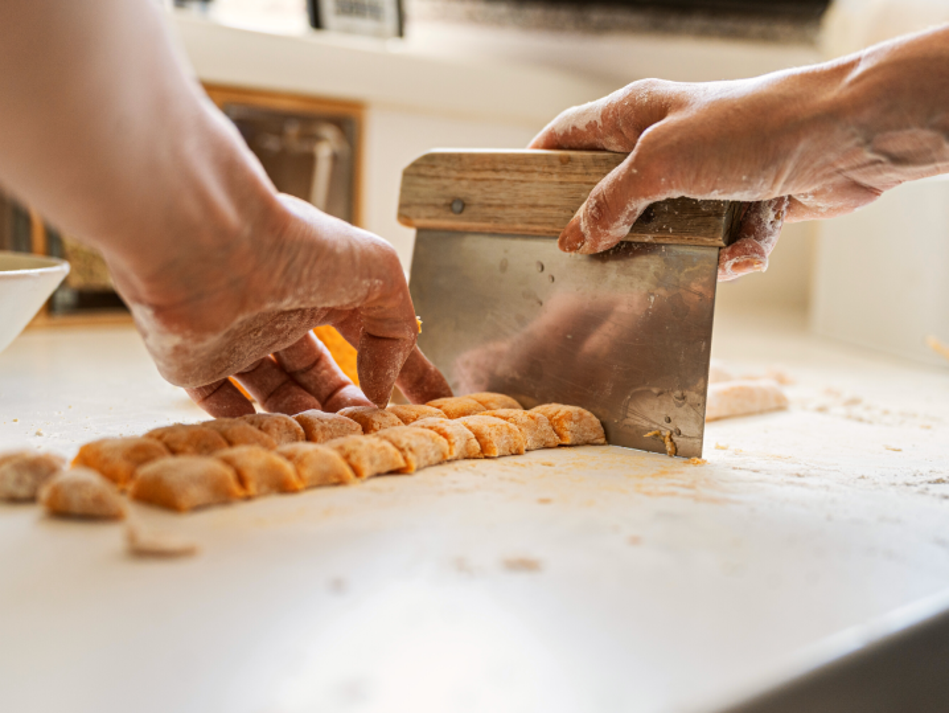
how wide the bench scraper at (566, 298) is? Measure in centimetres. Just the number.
13.6

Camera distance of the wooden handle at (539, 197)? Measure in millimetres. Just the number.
418

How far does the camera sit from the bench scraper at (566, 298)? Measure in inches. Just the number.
16.4

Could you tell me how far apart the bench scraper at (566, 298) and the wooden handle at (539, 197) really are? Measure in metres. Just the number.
0.040

